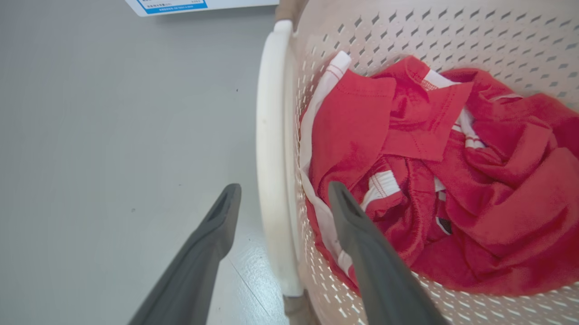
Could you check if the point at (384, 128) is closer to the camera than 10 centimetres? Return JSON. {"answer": false}
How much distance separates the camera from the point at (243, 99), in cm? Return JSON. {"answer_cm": 21.9}
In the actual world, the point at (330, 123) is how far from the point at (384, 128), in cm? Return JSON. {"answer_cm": 4.0}
